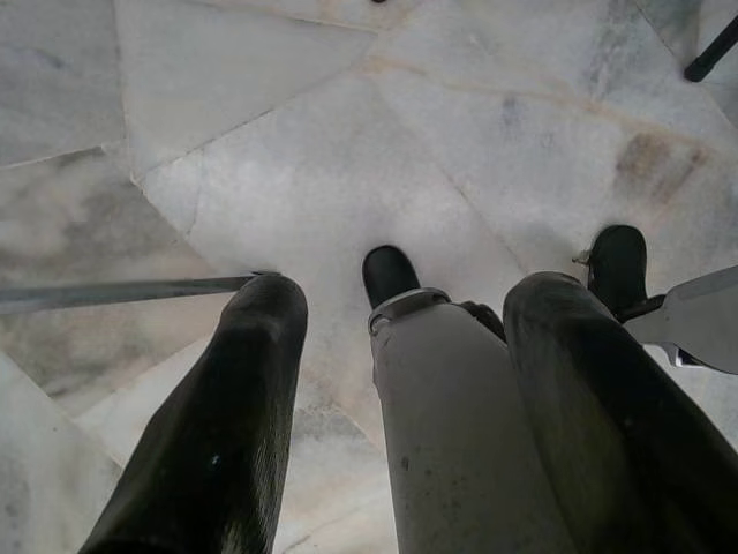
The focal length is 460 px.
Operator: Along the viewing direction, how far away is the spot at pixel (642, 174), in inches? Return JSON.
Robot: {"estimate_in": 24}
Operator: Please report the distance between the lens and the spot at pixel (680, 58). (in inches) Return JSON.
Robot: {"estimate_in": 23}
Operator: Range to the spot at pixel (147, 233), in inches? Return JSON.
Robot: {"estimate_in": 24}
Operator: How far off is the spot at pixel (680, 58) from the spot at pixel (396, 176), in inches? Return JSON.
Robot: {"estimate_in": 15}
